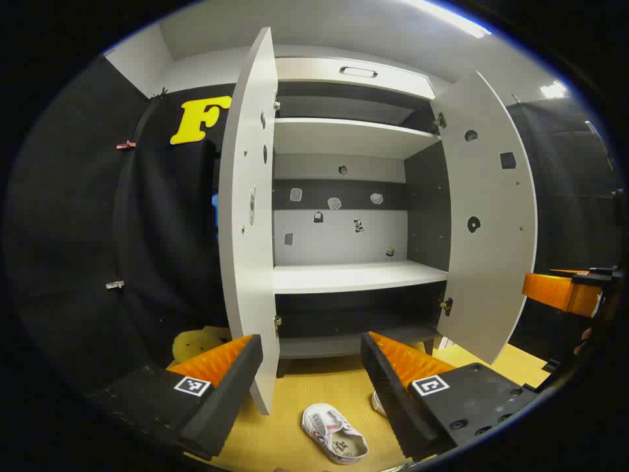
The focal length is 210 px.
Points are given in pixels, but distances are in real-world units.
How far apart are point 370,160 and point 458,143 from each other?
37.8 centimetres

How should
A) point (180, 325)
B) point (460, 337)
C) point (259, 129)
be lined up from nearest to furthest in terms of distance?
point (259, 129) < point (460, 337) < point (180, 325)

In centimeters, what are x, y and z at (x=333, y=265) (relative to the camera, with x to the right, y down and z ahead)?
(6.3, 10.7, 66.8)

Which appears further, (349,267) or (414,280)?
(349,267)

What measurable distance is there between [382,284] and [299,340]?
0.27 metres

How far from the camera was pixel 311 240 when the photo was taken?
71.9 cm

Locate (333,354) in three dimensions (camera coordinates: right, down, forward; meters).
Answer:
(0.046, 0.319, 0.425)

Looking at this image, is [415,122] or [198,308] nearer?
[415,122]

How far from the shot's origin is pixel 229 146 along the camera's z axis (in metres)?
0.17

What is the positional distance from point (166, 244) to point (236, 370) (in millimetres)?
835

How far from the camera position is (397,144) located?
0.57m

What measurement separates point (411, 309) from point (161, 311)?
1015mm

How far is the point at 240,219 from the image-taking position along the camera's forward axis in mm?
205

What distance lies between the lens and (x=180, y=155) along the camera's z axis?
723mm

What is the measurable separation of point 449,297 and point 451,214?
0.25 m

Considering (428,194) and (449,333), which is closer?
(449,333)

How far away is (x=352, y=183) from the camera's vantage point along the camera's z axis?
726 millimetres

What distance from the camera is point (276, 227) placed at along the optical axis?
711 mm

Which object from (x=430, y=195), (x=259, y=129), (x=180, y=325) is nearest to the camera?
(x=259, y=129)

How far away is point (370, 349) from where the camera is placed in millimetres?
122

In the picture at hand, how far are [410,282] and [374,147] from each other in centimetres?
49.0

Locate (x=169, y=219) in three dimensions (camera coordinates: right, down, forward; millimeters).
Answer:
(-595, -79, 709)

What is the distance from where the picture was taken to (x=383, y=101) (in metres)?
0.52
